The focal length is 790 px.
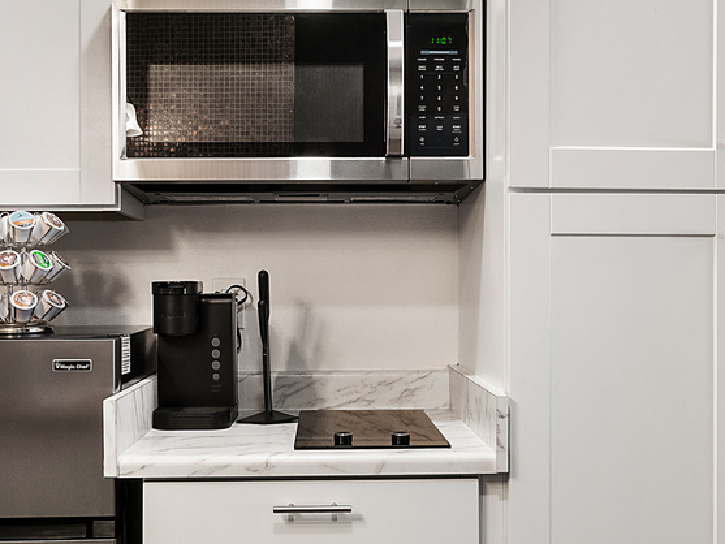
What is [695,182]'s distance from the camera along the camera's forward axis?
1.56 meters

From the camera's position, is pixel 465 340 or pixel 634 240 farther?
pixel 465 340

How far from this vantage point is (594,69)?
1564 mm

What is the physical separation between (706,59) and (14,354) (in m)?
1.47

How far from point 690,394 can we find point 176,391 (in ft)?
3.61

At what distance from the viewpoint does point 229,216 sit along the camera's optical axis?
2096 millimetres

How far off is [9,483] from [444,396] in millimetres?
1095

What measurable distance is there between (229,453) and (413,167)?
0.73 m

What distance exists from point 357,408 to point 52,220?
906mm

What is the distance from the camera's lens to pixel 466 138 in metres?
1.73

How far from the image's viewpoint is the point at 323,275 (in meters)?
2.11

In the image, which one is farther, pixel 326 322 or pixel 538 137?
pixel 326 322

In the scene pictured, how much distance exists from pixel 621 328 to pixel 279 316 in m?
0.92

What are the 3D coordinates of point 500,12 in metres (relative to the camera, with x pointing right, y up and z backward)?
(0.27, 0.51, -1.62)

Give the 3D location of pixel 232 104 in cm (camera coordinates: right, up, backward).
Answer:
(-29, 36, -173)

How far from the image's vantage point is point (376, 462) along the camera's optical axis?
58.9 inches

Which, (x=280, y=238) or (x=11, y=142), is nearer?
(x=11, y=142)

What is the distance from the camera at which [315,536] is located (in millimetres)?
1484

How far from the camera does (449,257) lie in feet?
7.01

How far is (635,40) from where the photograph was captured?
5.16ft

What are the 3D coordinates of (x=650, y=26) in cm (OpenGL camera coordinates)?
(55, 47, -158)
